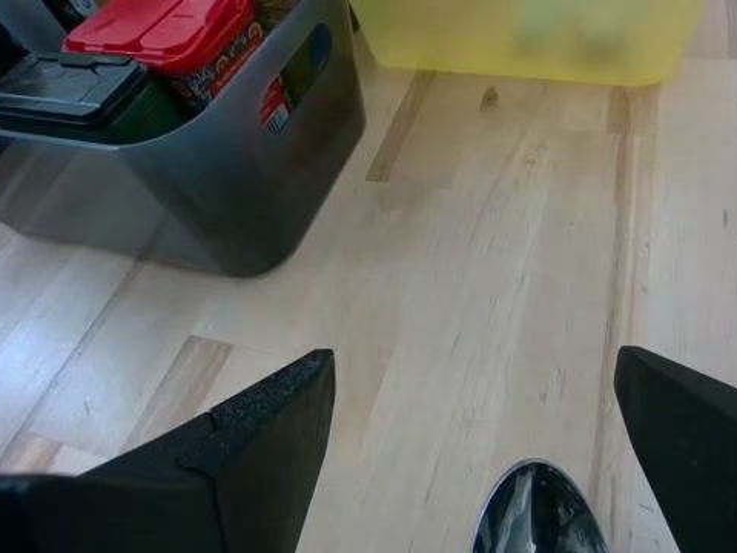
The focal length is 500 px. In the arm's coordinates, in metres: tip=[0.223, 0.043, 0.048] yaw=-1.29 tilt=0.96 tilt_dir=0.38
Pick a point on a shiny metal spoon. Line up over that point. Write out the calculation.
Shiny metal spoon: at (539, 515)
Where the gripper would land: (491, 451)
Error right in the picture ≈ 0.012 m
Error up in the picture ≈ -0.023 m
Picture right, in the arm's axes = (cos(yaw), sin(yaw)) = (cos(-1.29), sin(-1.29)) = (0.277, -0.961)
Picture up, in the arm's axes = (-sin(yaw), cos(yaw)) = (0.961, 0.277)
Move = error right × picture right + error up × picture up = 0.012 × (0.277, -0.961) + (-0.023) × (0.961, 0.277) = (-0.019, -0.018) m
New position = tip + move = (0.223, 0.043) + (-0.019, -0.018) = (0.204, 0.025) m
Distance to move = √((-0.019)² + (-0.018)²) = 0.026 m
Lined up already (within 0.02 m)? 0.026 ≥ 0.02, so no
